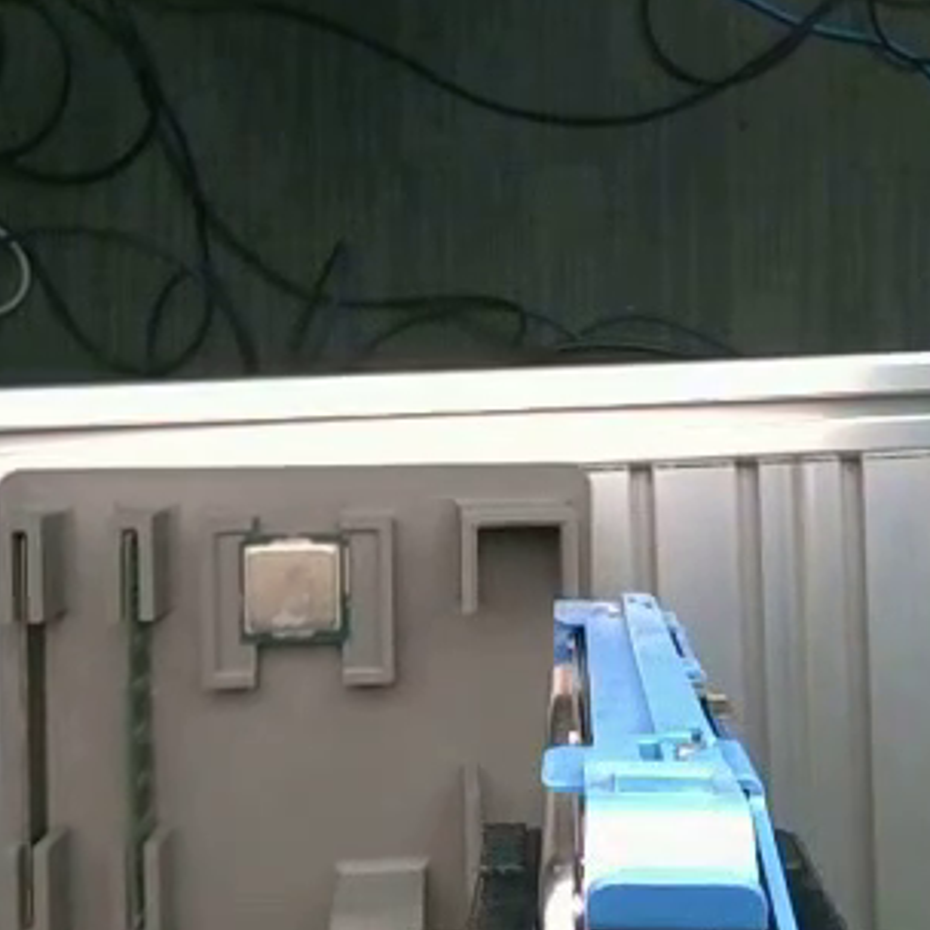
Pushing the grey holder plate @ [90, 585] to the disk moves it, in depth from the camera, closer
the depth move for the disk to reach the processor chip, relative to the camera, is farther
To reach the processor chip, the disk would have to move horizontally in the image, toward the left.
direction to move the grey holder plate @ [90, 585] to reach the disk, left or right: right
